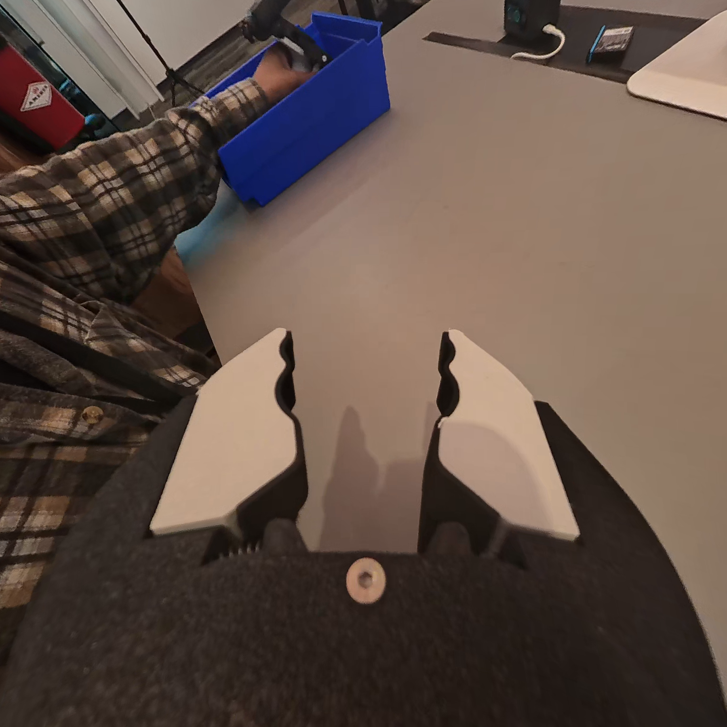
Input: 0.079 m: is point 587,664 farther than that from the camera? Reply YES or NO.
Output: NO.
